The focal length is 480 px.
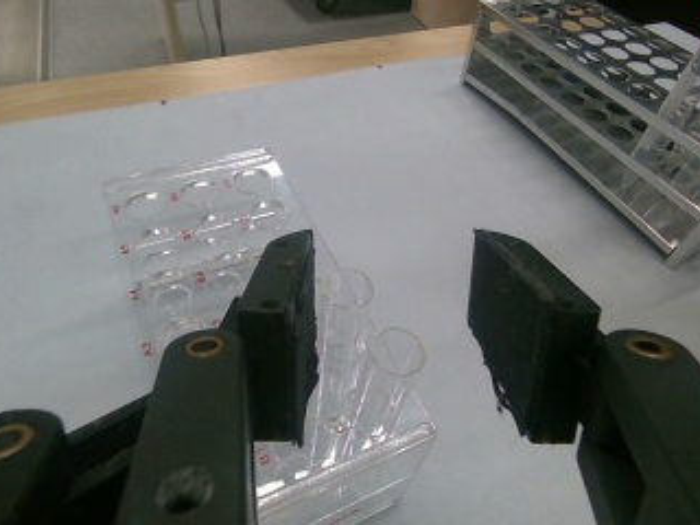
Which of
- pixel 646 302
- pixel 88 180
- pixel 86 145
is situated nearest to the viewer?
pixel 646 302

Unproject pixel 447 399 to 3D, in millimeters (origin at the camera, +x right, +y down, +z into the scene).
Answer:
(47, 66, 229)

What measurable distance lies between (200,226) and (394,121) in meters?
0.237

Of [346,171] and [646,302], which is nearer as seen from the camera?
[646,302]

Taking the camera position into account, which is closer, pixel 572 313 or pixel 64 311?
pixel 572 313

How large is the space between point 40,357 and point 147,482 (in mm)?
219

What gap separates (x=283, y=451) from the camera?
5.48 inches

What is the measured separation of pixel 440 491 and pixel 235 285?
12.2 centimetres

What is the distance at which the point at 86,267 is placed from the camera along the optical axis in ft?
0.866

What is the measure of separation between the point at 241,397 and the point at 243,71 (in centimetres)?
45.6

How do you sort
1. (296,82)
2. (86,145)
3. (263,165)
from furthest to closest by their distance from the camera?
(296,82)
(86,145)
(263,165)

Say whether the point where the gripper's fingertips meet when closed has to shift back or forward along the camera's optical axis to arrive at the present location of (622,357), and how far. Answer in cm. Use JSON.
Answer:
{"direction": "back", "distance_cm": 4.4}

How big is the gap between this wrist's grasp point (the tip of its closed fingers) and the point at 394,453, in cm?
5.8

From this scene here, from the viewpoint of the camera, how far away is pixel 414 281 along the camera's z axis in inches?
10.90

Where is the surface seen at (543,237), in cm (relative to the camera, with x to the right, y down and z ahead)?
(12.6, -1.6, 31.1)

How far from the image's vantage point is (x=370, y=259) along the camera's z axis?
285 mm

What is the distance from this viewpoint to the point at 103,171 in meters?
0.318

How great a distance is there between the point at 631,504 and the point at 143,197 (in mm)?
199

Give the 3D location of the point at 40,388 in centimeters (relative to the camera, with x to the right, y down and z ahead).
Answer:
(-14.3, 5.8, 21.6)

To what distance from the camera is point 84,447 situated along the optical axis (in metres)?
0.065

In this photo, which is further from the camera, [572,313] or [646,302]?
[646,302]

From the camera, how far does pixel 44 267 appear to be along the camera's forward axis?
0.858 ft

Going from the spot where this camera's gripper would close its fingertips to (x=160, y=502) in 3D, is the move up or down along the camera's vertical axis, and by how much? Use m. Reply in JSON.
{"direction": "down", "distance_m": 0.018}

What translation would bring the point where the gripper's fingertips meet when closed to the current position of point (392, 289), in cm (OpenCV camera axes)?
(1.5, 0.9, 15.9)

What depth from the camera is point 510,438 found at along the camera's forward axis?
21.9cm

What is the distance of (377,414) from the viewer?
148mm

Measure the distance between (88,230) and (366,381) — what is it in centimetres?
21.5
